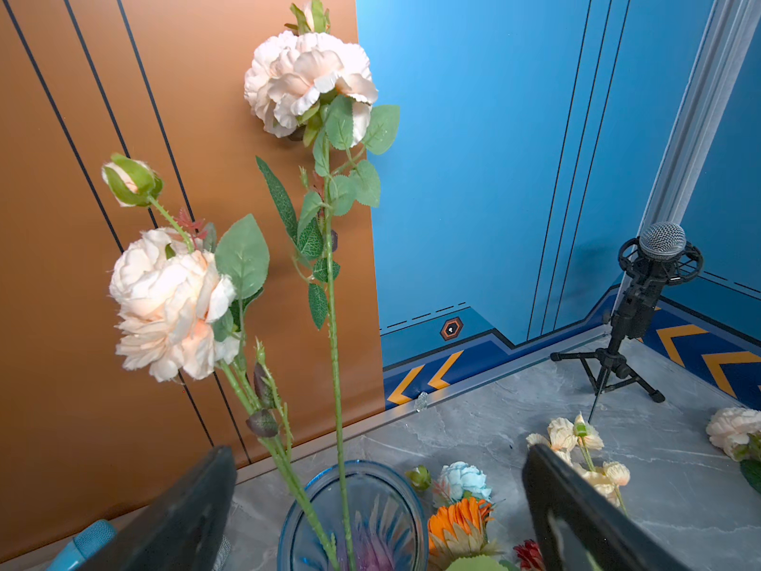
- the vase @ <386, 512> gripper-relative location: 0.4cm to the right, 16.9cm down and 8.0cm forward
- lateral move to align with the stem @ <187, 239>: 12.1cm to the left
- gripper advance needed to reach the stem @ <187, 239>: 12.6cm
- the stem @ <187, 239> up/down from approach axis (gripper frame): 2.0cm up
